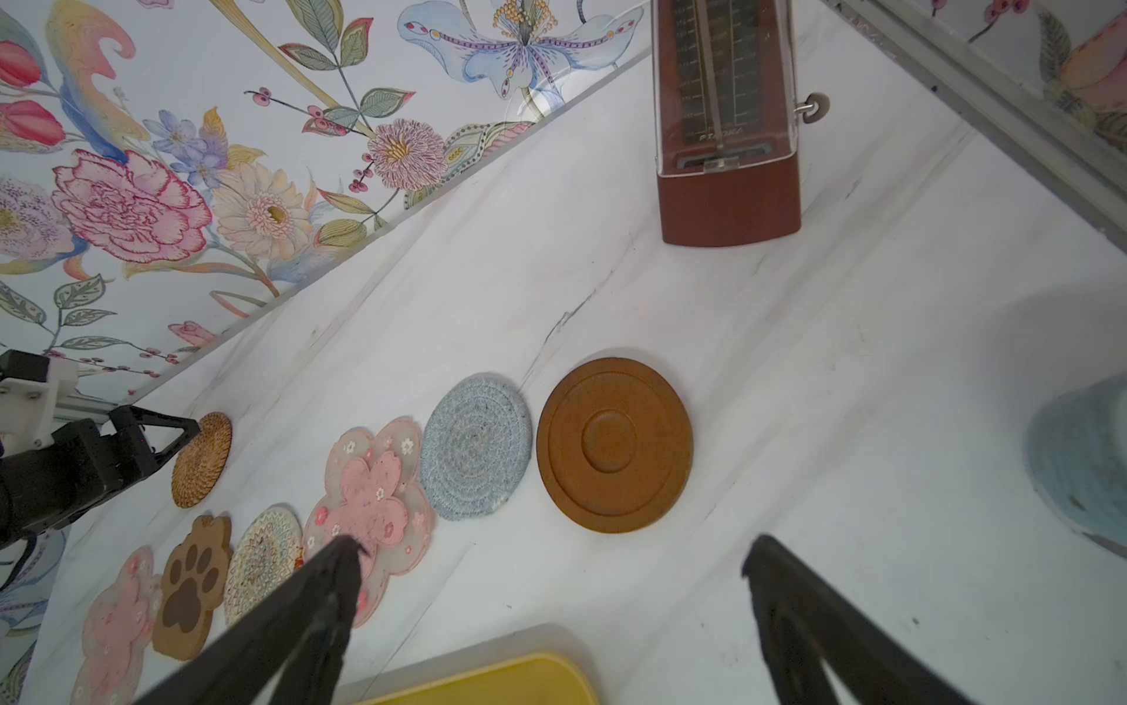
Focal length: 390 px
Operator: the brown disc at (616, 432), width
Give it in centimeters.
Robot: 11 centimeters
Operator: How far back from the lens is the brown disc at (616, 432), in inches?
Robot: 11 inches
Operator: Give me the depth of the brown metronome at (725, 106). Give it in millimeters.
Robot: 219 millimeters
